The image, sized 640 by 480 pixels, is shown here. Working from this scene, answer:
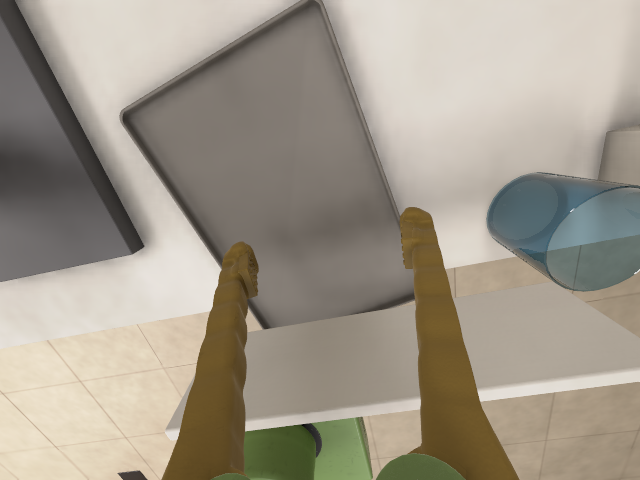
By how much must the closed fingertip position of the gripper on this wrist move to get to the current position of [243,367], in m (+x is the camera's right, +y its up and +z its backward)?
(-0.031, -0.043, 0.084)

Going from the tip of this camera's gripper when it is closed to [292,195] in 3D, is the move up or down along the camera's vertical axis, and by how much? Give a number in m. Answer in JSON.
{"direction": "up", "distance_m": 0.056}

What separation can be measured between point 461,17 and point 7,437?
346.5cm

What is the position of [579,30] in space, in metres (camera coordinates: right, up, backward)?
(0.253, 0.204, -0.251)

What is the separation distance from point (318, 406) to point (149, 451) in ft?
8.776

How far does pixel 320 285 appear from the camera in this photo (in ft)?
1.196

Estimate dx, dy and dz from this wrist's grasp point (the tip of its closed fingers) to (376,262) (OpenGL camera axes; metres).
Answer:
(0.072, -0.030, -0.175)

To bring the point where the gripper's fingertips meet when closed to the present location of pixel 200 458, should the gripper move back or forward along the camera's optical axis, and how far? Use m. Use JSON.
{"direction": "back", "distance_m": 0.118}

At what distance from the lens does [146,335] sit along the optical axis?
1.531 metres

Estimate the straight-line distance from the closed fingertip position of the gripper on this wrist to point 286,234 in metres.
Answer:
0.169

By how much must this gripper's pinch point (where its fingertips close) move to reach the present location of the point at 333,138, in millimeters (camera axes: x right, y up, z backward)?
(11, 115, -116)

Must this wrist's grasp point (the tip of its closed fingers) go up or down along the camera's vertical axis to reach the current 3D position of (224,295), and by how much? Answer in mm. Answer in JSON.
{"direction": "down", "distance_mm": 25}

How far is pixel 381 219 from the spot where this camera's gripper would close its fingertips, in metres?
0.171

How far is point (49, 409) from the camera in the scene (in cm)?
180.8

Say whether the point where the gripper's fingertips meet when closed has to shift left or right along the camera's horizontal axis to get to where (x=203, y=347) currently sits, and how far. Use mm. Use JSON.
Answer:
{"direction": "left", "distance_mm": 44}

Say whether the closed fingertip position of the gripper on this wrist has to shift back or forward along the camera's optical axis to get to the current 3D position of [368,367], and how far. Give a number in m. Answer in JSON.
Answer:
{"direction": "forward", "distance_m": 0.038}

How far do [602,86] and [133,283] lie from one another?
61.6 cm

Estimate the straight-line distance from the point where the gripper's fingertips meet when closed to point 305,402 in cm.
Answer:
12.5

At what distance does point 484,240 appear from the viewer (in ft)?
1.105

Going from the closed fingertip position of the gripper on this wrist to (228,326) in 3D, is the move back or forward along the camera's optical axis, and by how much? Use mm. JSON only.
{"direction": "back", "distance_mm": 75}
